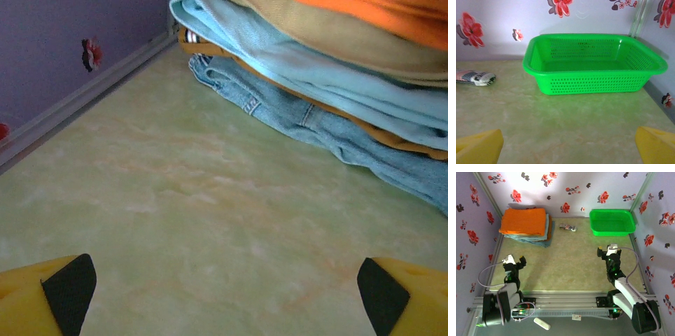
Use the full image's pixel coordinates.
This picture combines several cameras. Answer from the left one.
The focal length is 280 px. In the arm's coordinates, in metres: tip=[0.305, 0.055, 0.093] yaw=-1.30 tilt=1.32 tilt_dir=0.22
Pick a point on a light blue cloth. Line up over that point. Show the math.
Light blue cloth: at (329, 77)
Spot straight below the gripper: (201, 326)
Error right in the image: about 0.083 m
Error up in the image: about 0.166 m
Image right, in the arm's axes = (cos(yaw), sin(yaw)) = (cos(-1.30), sin(-1.30)) = (0.267, -0.964)
Image up, in the arm's axes = (-sin(yaw), cos(yaw)) = (0.964, 0.267)
Move = error right * image right + error up * image up = 0.083 * (0.267, -0.964) + 0.166 * (0.964, 0.267) = (0.182, -0.036) m
Target = tip + move = (0.305, 0.055) + (0.182, -0.036) = (0.487, 0.019) m
Length of the move = sqrt(0.182^2 + (-0.036)^2) = 0.186 m
Already lined up (within 0.02 m)? 0.186 >= 0.02, so no
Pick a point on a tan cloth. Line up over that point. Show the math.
Tan cloth: at (350, 38)
Spot straight below the gripper: (201, 326)
Error right in the image: about 0.087 m
Error up in the image: about 0.168 m
Image right, in the arm's axes = (cos(yaw), sin(yaw)) = (cos(-1.30), sin(-1.30)) = (0.267, -0.964)
Image up, in the arm's axes = (-sin(yaw), cos(yaw)) = (0.964, 0.267)
Move = error right * image right + error up * image up = 0.087 * (0.267, -0.964) + 0.168 * (0.964, 0.267) = (0.185, -0.039) m
Target = tip + move = (0.305, 0.055) + (0.185, -0.039) = (0.490, 0.016) m
Length of the move = sqrt(0.185^2 + (-0.039)^2) = 0.189 m
Already lined up (within 0.02 m)? 0.189 >= 0.02, so no
